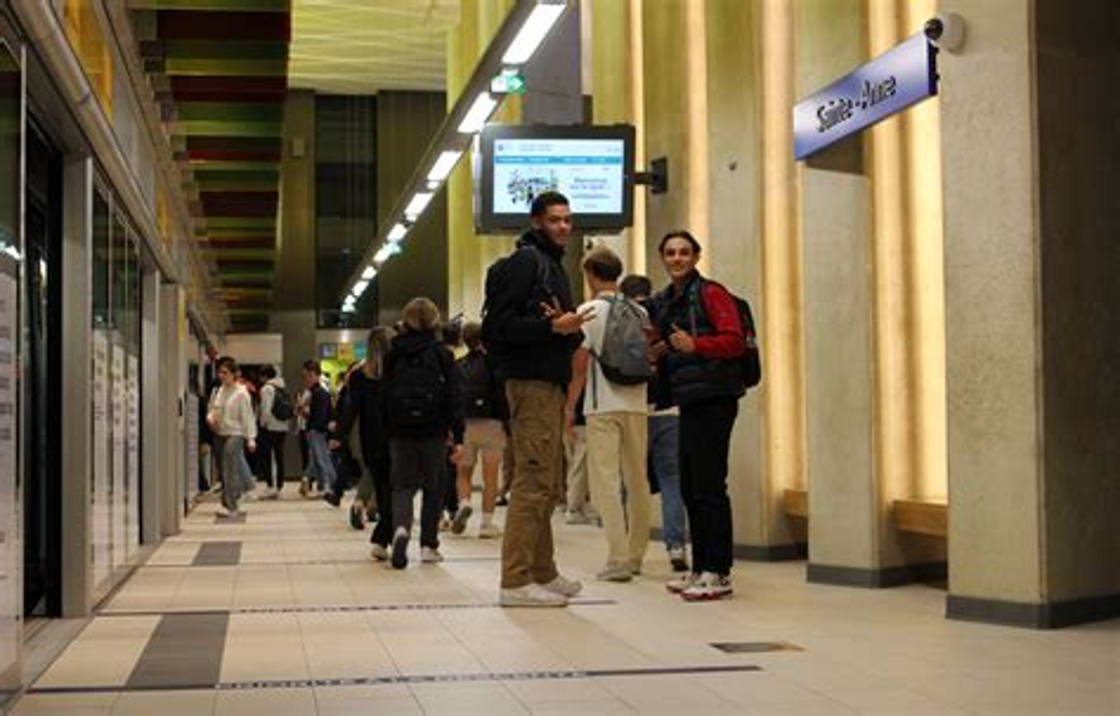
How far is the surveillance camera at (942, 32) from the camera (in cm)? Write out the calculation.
Edge pixels: (923, 29), (966, 29)
Real span ≈ 16.7 cm
Span in the image = 966 - 923 = 43 px
Focal length ≈ 1580 px
Depth = focal length * real span / span in the image = 1580 * 16.7 / 43 = 613.6 cm
